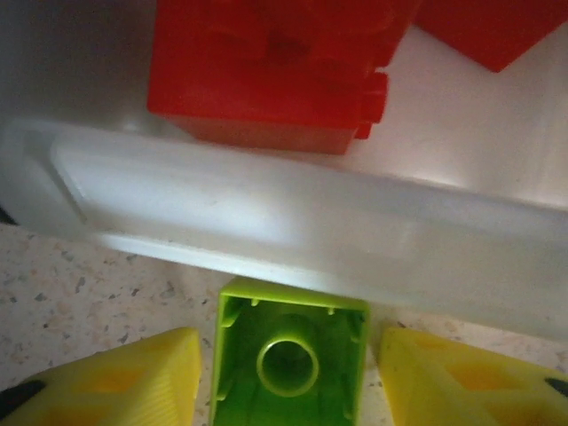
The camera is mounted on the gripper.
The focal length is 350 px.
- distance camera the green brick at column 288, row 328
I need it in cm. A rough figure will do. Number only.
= 8
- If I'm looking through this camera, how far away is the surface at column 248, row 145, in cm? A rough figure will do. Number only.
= 8
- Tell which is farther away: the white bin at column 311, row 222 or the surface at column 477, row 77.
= surface at column 477, row 77
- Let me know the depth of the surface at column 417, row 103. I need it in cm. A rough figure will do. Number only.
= 9
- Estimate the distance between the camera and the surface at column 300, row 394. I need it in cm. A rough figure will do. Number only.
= 7
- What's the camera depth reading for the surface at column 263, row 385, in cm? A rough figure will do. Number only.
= 8
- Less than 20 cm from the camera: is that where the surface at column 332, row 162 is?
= Yes.
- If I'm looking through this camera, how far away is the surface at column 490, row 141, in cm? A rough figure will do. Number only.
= 9
